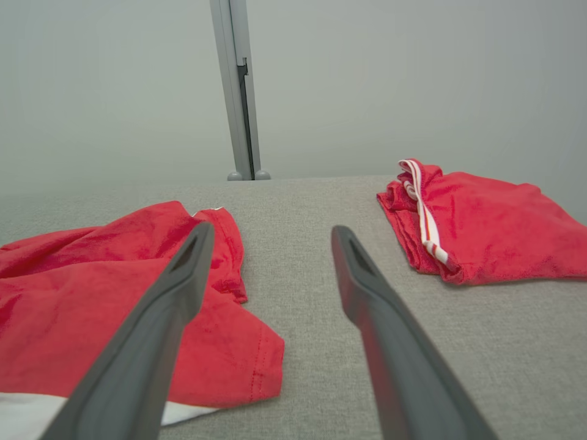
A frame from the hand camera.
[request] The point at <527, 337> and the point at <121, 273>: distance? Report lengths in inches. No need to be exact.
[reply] Approx. 12 inches.
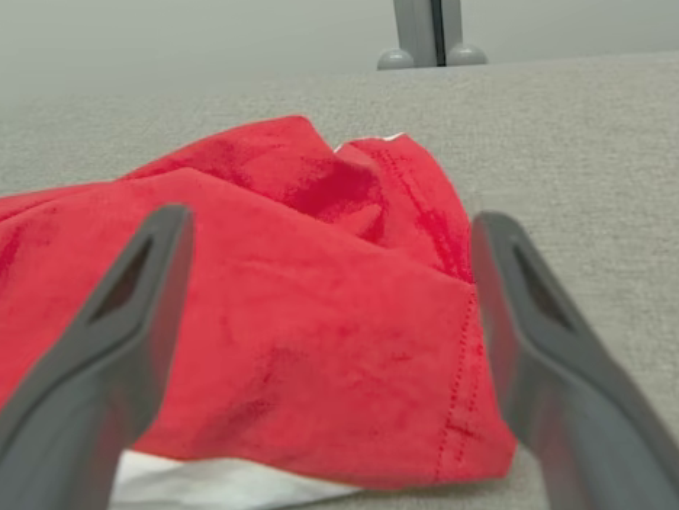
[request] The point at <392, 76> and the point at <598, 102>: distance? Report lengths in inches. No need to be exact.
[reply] Approx. 5 inches.
